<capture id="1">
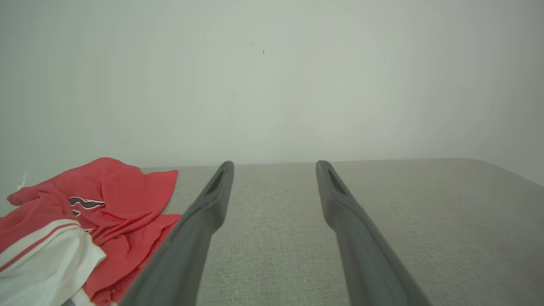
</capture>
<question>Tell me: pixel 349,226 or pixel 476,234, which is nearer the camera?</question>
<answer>Pixel 349,226.</answer>
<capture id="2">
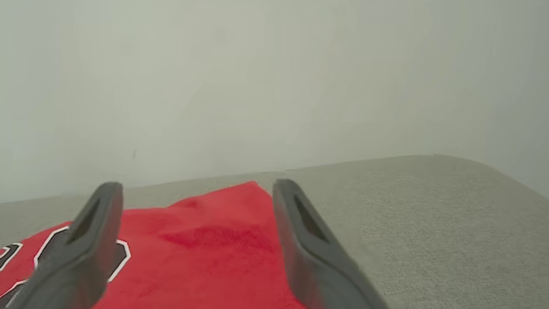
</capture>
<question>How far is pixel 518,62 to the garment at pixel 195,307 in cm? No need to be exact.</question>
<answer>~66 centimetres.</answer>
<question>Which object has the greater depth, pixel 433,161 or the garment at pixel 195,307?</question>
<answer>Pixel 433,161.</answer>
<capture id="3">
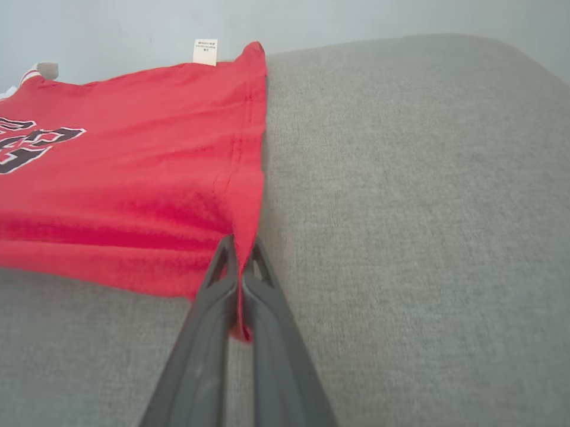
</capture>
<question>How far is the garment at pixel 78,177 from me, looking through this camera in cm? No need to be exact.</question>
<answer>~19 centimetres.</answer>
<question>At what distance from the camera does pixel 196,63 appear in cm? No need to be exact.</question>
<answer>~32 centimetres.</answer>
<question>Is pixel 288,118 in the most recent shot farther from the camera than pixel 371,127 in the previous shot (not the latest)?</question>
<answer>No.</answer>
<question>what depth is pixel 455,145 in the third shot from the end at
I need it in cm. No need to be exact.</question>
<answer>~72 centimetres.</answer>
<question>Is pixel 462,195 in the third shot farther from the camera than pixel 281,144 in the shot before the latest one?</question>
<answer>No.</answer>
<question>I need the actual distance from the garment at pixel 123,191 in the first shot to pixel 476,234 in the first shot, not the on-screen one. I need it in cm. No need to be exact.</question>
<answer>~55 centimetres.</answer>
